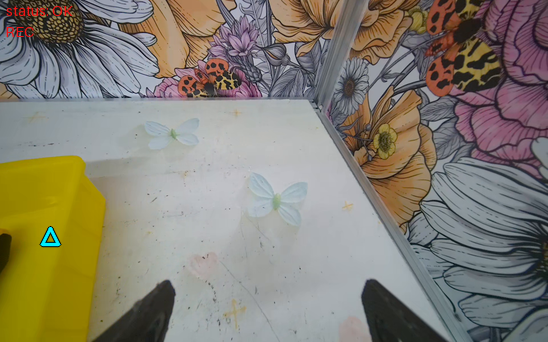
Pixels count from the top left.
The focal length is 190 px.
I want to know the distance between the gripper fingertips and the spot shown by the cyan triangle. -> ~20.6 centimeters
